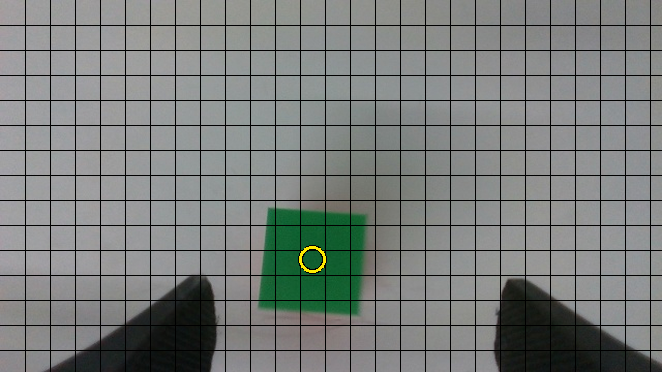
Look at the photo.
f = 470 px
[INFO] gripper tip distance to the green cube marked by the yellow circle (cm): 12
